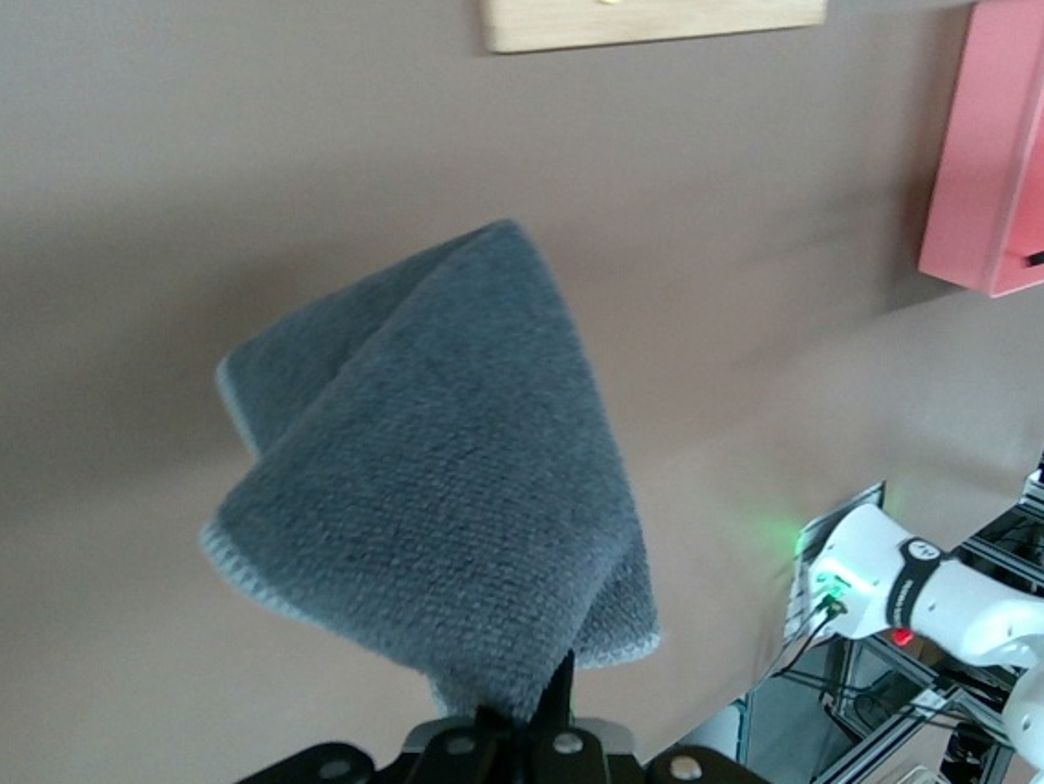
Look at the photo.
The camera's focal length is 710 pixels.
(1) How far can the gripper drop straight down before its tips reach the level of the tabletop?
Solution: approximately 37.6 cm
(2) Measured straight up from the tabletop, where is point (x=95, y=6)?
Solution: approximately 0.0 cm
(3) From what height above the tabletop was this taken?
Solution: approximately 47.9 cm
